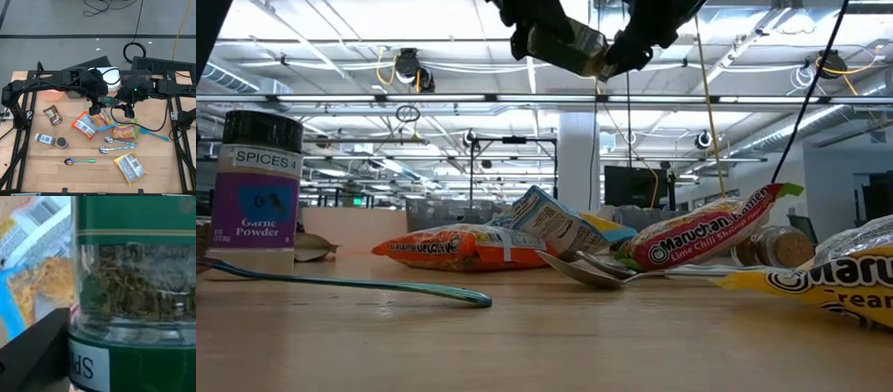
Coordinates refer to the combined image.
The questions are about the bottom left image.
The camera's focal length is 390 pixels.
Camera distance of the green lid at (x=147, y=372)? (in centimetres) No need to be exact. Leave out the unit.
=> 8
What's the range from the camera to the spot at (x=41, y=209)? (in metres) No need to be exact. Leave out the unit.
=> 0.34
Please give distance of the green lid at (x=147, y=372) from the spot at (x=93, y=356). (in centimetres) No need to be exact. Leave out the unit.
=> 1
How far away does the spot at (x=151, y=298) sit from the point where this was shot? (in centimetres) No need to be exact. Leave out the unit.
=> 8
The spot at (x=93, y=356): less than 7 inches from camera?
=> Yes.
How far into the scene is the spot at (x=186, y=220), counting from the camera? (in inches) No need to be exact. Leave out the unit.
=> 3
